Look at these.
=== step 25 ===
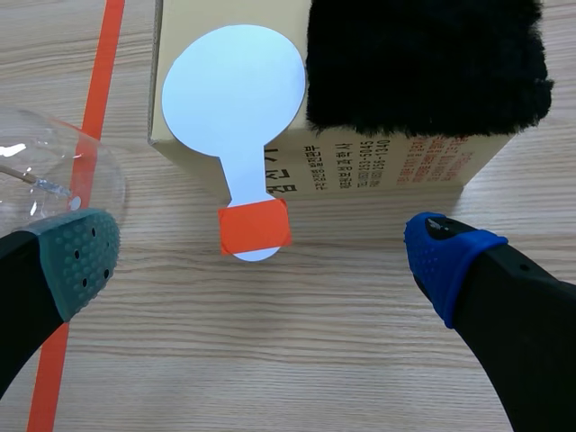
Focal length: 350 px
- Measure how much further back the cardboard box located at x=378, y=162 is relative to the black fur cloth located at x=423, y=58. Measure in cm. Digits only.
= 5.1
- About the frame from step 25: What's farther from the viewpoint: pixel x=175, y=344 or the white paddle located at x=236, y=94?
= pixel x=175, y=344
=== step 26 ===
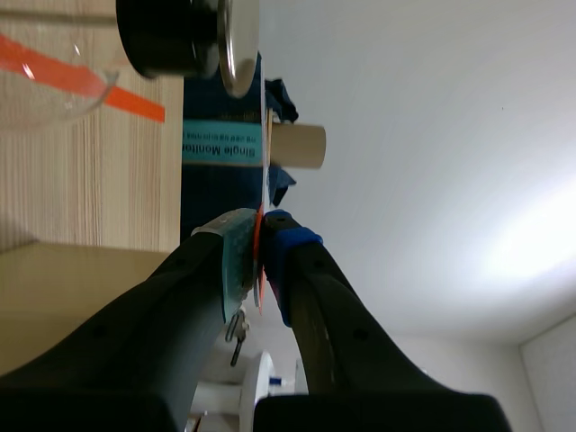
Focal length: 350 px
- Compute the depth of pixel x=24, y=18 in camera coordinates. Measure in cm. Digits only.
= 13.3
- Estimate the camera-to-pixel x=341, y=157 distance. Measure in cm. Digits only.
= 121.3
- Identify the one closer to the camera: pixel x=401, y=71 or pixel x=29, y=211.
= pixel x=29, y=211
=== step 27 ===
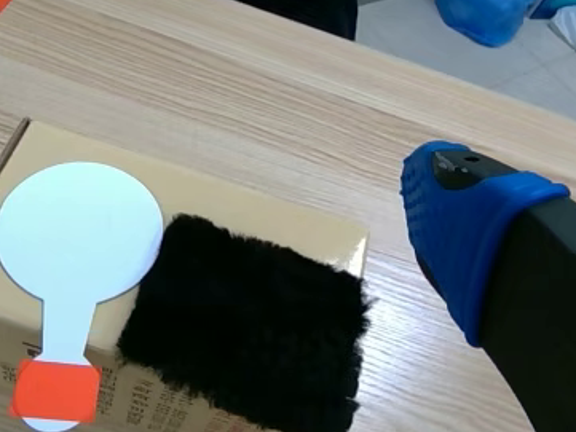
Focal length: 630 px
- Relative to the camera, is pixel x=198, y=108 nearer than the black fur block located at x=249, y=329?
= no
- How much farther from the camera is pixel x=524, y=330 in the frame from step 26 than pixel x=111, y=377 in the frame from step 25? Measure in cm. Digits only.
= 190.7
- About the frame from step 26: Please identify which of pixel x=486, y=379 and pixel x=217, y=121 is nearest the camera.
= pixel x=217, y=121
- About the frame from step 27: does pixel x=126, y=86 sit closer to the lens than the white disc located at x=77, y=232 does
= no
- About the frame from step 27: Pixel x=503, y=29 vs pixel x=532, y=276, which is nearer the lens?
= pixel x=532, y=276
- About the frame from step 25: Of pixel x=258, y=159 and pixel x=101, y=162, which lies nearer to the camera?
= pixel x=258, y=159
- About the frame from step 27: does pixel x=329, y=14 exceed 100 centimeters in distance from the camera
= no
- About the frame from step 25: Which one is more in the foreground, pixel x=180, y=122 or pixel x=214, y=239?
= pixel x=180, y=122
